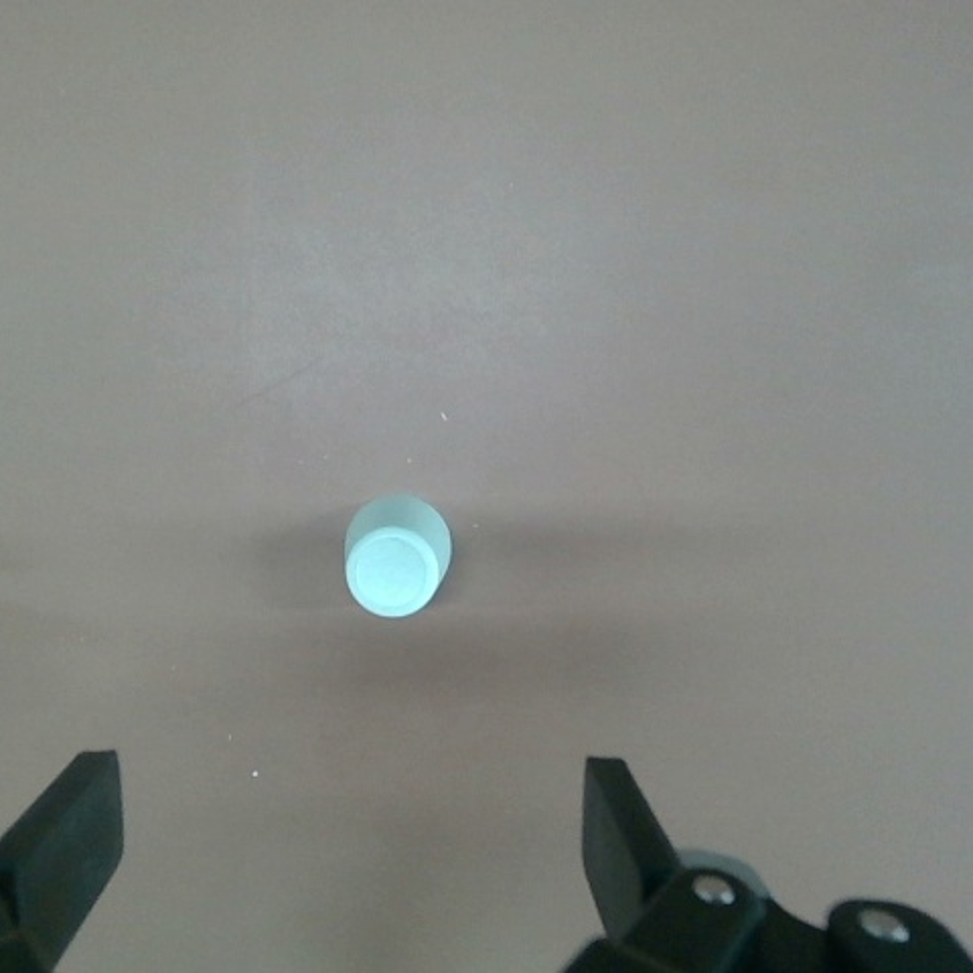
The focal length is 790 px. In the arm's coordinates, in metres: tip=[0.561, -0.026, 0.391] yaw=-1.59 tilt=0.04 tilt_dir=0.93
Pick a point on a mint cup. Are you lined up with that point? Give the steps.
Mint cup: at (396, 558)
Where the gripper would land: (408, 542)
Error right in the picture ≈ -0.007 m
Error up in the picture ≈ -0.010 m
Picture right, in the arm's axes = (cos(yaw), sin(yaw)) = (cos(-1.59), sin(-1.59)) = (-0.019, -1.000)
Picture up, in the arm's axes = (-sin(yaw), cos(yaw)) = (1.000, -0.019)
Move = error right · picture right + error up · picture up = -0.007 · (-0.019, -1.000) + (-0.010) · (1.000, -0.019) = (-0.010, 0.007) m
New position = tip + move = (0.561, -0.026) + (-0.010, 0.007) = (0.551, -0.019) m
Length of the move = √((-0.010)² + 0.007²) = 0.012 m
Lined up (within 0.02 m)? 0.012 < 0.02, so yes
